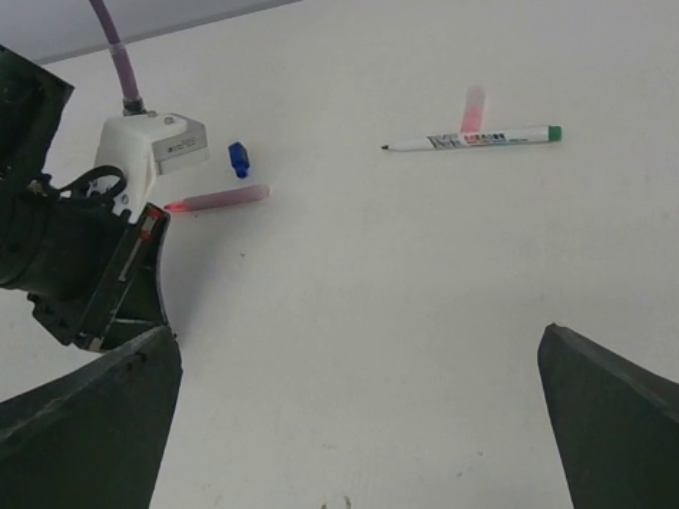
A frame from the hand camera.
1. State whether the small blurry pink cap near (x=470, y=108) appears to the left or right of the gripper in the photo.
right
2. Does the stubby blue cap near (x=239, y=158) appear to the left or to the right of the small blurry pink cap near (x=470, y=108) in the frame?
left
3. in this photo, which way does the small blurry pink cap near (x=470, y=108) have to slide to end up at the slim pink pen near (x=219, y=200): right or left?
left
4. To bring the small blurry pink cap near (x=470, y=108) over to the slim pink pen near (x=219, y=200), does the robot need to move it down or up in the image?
down
